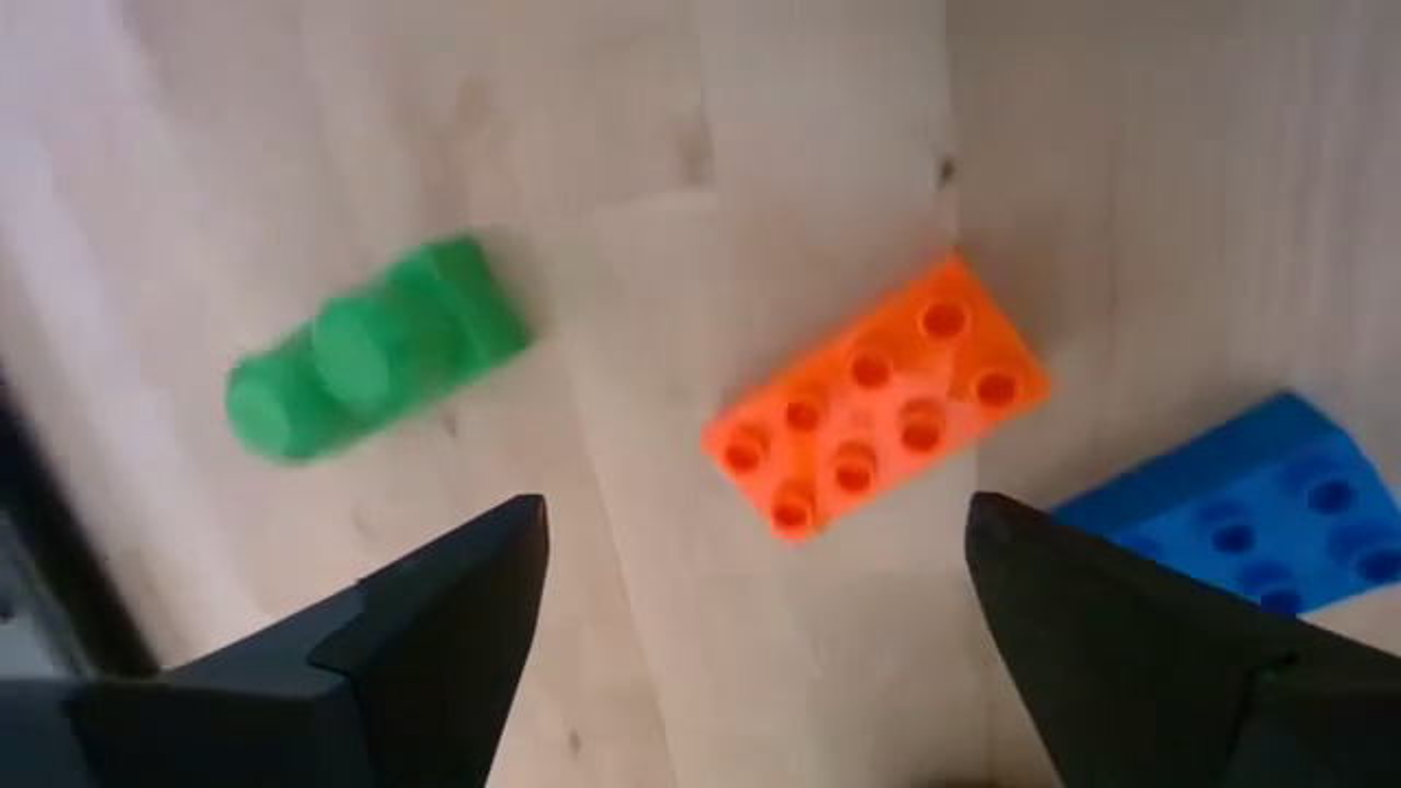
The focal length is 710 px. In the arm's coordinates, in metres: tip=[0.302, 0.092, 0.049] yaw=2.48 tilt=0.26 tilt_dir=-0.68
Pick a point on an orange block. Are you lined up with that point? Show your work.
Orange block: at (927, 373)
Spot straight below the gripper: (804, 438)
Offset right in the picture ≈ 0.022 m
Offset up in the picture ≈ 0.016 m
Picture right, in the arm's axes = (cos(yaw), sin(yaw)) = (cos(2.48), sin(2.48)) = (-0.789, 0.614)
Picture up, in the arm's axes = (-sin(yaw), cos(yaw)) = (-0.614, -0.789)
Move = offset right × picture right + offset up × picture up = 0.022 × (-0.789, 0.614) + 0.016 × (-0.614, -0.789) = (-0.027, 0.001) m
Target = tip + move = (0.302, 0.092) + (-0.027, 0.001) = (0.275, 0.093) m
Length of the move = √((-0.027)² + 0.001²) = 0.027 m
Lined up (within 0.02 m)? 0.027 ≥ 0.02, so no
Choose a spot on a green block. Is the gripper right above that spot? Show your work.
Green block: at (401, 340)
Spot straight below the gripper: (804, 438)
Offset right in the picture ≈ -0.081 m
Offset up in the picture ≈ 0.019 m
Picture right, in the arm's axes = (cos(yaw), sin(yaw)) = (cos(2.48), sin(2.48)) = (-0.789, 0.614)
Picture up, in the arm's axes = (-sin(yaw), cos(yaw)) = (-0.614, -0.789)
Move = offset right × picture right + offset up × picture up = -0.081 × (-0.789, 0.614) + 0.019 × (-0.614, -0.789) = (0.052, -0.065) m
Target = tip + move = (0.302, 0.092) + (0.052, -0.065) = (0.354, 0.027) m
Length of the move = √(0.052² + (-0.065)²) = 0.083 m
Lined up (within 0.02 m)? 0.083 ≥ 0.02, so no
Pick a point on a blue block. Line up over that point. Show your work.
Blue block: at (1257, 511)
Spot straight below the gripper: (804, 438)
Offset right in the picture ≈ 0.081 m
Offset up in the picture ≈ -0.007 m
Picture right, in the arm's axes = (cos(yaw), sin(yaw)) = (cos(2.48), sin(2.48)) = (-0.789, 0.614)
Picture up, in the arm's axes = (-sin(yaw), cos(yaw)) = (-0.614, -0.789)
Move = offset right × picture right + offset up × picture up = 0.081 × (-0.789, 0.614) + (-0.007) × (-0.614, -0.789) = (-0.060, 0.055) m
Target = tip + move = (0.302, 0.092) + (-0.060, 0.055) = (0.242, 0.147) m
Length of the move = √((-0.060)² + 0.055²) = 0.081 m
Lined up already (within 0.02 m)? 0.081 ≥ 0.02, so no
